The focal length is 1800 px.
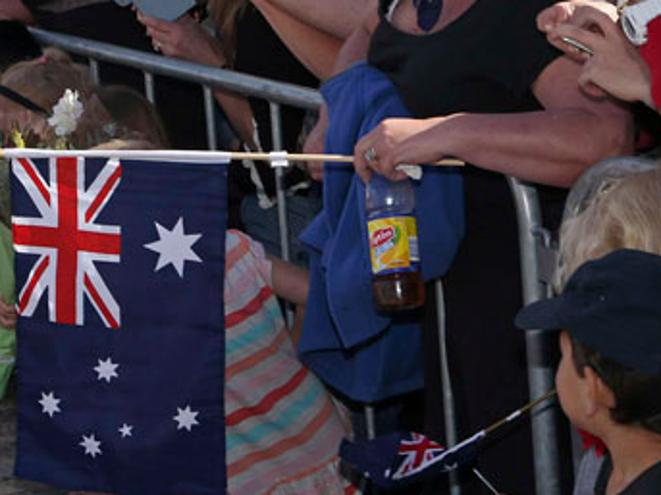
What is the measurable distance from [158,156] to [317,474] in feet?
2.89

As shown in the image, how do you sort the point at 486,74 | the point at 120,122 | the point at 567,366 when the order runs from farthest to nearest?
the point at 120,122 → the point at 486,74 → the point at 567,366

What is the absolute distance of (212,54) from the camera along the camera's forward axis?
4731mm

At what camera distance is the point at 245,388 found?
4188 mm

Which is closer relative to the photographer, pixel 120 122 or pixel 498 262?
pixel 498 262

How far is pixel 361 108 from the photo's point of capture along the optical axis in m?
3.68

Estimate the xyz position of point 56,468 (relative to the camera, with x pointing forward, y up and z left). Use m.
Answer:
(4.20, -0.52, 0.64)

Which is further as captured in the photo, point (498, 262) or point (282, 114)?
point (282, 114)

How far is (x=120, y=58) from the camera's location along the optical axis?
4.91m

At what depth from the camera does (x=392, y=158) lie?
3.51 m

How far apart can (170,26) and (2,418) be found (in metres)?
1.17

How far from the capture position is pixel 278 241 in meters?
4.65

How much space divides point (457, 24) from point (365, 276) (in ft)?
1.78

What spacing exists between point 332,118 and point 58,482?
114 cm

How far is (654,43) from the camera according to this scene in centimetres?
303

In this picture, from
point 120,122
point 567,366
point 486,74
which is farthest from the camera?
point 120,122

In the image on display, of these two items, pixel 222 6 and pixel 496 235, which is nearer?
pixel 496 235

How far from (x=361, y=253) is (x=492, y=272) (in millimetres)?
271

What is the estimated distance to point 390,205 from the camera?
3.60m

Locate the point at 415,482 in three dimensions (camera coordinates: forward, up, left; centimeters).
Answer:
(407, -53, -19)

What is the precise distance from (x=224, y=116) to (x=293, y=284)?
2.67 feet

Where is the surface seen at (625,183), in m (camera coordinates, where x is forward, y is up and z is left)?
(3.12, 0.11, -0.50)

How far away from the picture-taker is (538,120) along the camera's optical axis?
3460 mm
